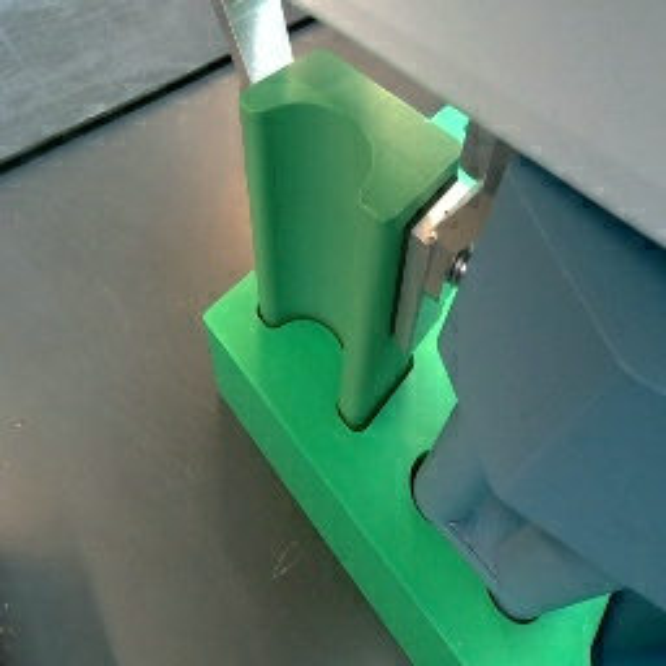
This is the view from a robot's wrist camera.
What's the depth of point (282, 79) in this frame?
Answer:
Relative to the camera, point (282, 79) sits at a depth of 13.1 cm.
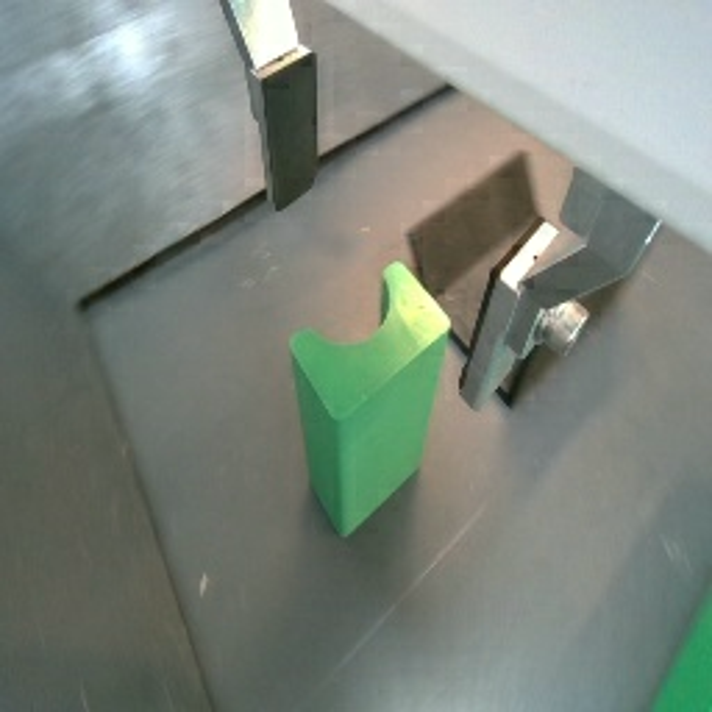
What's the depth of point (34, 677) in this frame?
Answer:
Relative to the camera, point (34, 677) sits at a depth of 16.0 cm.
